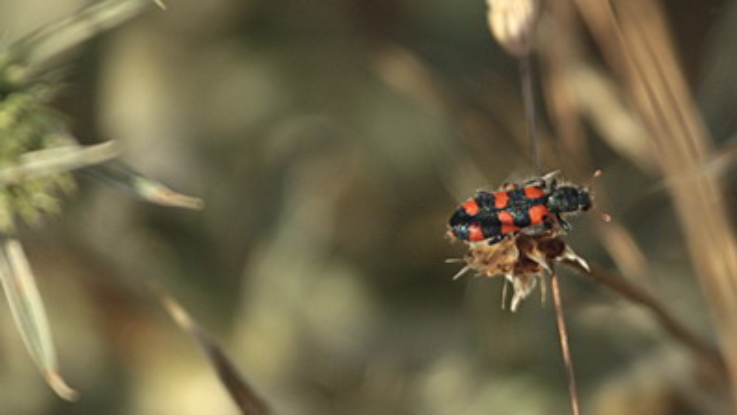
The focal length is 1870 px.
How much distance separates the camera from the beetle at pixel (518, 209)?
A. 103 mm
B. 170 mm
B
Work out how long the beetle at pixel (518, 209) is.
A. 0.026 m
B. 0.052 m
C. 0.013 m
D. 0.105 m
C
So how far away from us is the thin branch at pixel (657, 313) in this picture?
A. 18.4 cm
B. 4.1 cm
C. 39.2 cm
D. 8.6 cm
A
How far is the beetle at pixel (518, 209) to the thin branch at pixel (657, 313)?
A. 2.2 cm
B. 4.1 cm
A
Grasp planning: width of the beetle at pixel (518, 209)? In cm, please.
0.4 cm
